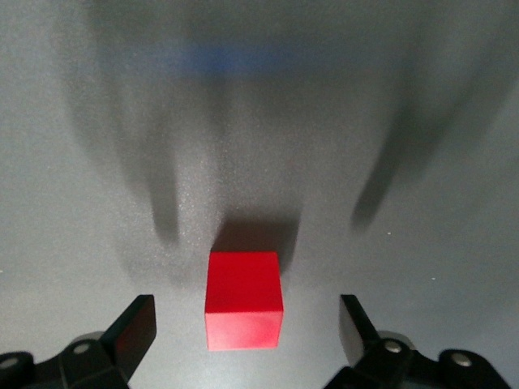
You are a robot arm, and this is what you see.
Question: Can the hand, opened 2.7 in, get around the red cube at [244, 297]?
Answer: yep

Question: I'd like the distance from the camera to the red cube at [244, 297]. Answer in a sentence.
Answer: The distance between the lens and the red cube at [244, 297] is 14.3 cm.

